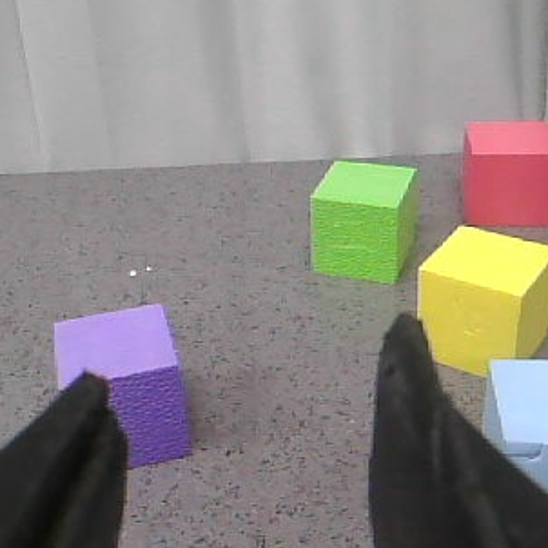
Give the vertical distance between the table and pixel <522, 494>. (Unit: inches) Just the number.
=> 10.3
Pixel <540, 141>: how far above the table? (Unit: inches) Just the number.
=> 2.4
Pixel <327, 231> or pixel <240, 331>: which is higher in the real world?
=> pixel <327, 231>
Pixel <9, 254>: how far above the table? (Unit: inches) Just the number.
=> 0.0
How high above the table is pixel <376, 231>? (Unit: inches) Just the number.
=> 1.6
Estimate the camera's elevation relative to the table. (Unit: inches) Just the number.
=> 13.0
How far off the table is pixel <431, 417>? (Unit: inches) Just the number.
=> 10.2
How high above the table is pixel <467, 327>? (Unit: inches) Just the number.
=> 1.2
